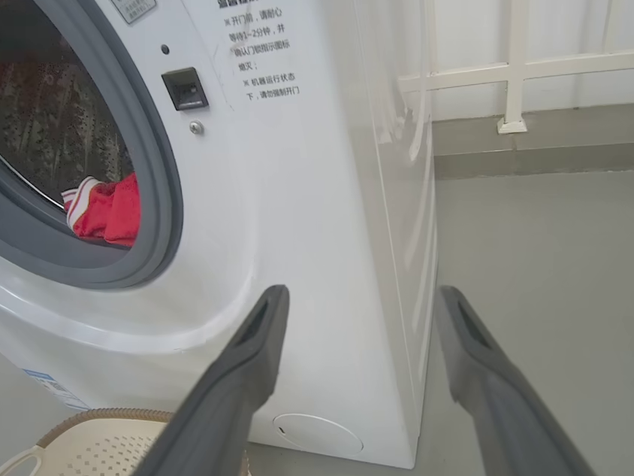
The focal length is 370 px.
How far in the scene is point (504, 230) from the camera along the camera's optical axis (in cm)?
74.4

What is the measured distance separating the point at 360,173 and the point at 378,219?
4.3cm

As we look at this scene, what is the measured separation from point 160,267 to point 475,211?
0.708 metres

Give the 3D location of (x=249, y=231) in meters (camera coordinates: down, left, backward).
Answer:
(-0.003, 0.045, -0.252)

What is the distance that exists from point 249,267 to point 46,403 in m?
0.643

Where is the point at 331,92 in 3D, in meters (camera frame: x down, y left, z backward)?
(-0.067, -0.007, -0.169)

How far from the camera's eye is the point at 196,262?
309 millimetres

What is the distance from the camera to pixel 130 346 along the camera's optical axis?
15.99 inches

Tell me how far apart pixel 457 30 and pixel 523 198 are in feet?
1.349

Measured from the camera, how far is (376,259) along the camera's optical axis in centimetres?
23.1

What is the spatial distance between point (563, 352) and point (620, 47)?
702 mm

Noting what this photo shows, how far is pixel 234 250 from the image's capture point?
0.915 feet

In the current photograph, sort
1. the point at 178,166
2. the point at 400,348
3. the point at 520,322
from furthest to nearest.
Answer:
1. the point at 520,322
2. the point at 400,348
3. the point at 178,166

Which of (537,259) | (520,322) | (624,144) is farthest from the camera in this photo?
(624,144)

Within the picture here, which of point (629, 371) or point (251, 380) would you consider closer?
point (251, 380)

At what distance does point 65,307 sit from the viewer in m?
0.424

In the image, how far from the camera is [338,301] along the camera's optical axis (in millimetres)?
254

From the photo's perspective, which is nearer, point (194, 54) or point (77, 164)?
point (194, 54)

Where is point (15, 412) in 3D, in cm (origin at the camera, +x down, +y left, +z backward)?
(30.7, 53.0, -66.8)

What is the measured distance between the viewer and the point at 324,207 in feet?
0.686

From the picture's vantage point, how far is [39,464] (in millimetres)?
432

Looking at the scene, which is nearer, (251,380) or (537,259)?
(251,380)

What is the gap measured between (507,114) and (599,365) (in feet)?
2.008
